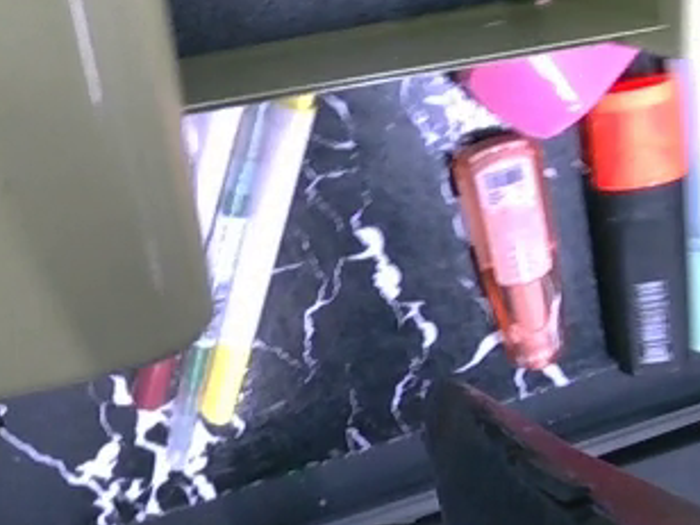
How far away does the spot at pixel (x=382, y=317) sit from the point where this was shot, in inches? 12.7 inches
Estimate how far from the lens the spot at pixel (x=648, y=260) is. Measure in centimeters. 31.2 centimeters
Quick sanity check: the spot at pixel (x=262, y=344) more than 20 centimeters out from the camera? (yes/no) yes
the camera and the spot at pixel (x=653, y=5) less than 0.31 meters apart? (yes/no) yes
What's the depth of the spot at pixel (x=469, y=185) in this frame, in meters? 0.298 meters
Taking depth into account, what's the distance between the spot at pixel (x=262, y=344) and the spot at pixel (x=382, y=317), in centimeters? 4.4 centimeters
